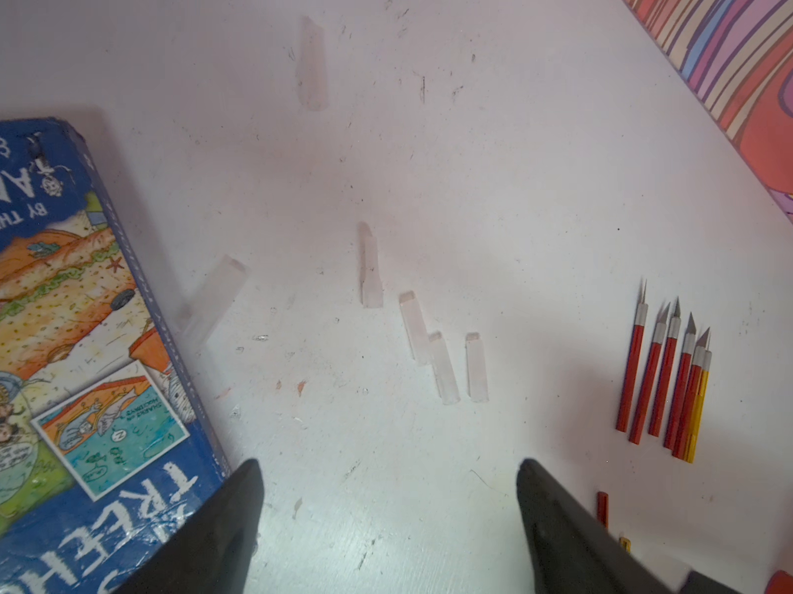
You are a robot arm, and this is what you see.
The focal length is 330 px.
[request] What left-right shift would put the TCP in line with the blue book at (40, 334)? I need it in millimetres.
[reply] 131 millimeters left.
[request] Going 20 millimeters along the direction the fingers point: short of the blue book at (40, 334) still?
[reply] Yep.
